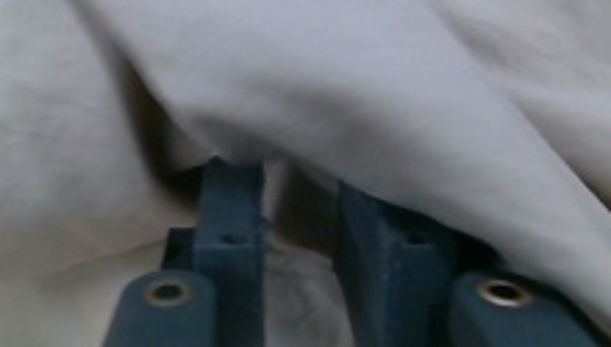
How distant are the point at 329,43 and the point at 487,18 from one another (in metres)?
0.082

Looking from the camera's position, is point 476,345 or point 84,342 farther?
point 84,342

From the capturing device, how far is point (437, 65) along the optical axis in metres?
0.093

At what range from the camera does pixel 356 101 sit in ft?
0.296

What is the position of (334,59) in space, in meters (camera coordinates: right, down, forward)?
(0.004, -0.018, 0.094)

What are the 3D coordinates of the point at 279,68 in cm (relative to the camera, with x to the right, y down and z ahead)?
(-0.4, -1.7, 9.4)

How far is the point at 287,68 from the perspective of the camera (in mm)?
94

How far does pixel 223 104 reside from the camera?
96 millimetres

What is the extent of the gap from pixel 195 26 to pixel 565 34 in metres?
0.091

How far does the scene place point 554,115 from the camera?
4.79 inches

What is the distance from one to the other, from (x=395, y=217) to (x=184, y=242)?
1.18 inches

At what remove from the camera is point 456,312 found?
0.072m

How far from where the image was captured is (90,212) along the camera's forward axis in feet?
0.372

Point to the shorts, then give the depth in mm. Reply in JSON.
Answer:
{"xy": [559, 6], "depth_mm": 153}

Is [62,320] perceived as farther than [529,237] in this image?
Yes

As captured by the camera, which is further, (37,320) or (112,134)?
(37,320)

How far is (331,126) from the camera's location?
0.092 meters

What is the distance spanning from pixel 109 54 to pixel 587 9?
0.365ft
